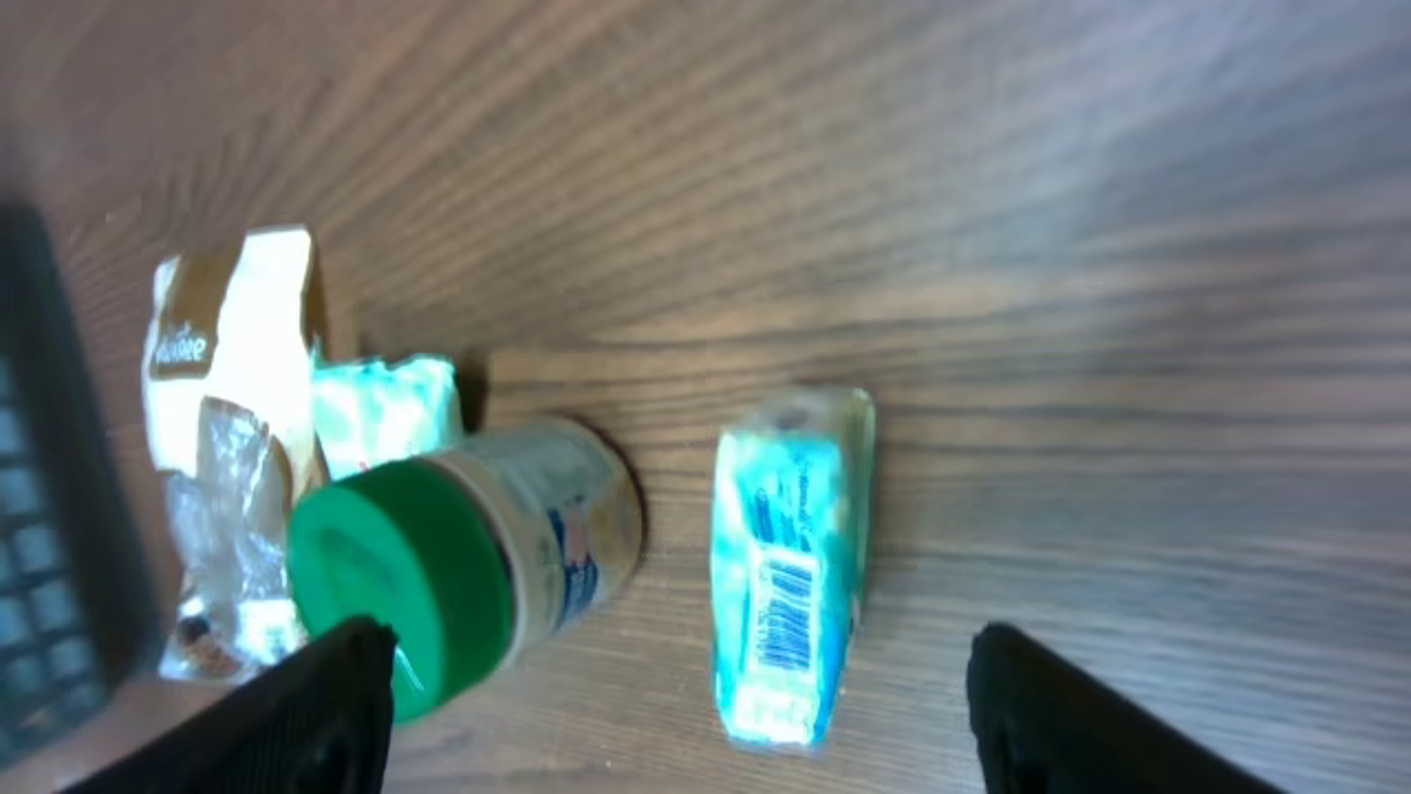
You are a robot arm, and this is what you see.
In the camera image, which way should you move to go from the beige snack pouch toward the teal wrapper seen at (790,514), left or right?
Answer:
Right
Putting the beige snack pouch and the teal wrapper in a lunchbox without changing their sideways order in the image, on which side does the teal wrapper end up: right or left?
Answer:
Right
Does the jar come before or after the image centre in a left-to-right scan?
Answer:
Before
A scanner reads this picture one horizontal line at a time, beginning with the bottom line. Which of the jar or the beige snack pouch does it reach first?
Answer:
The jar
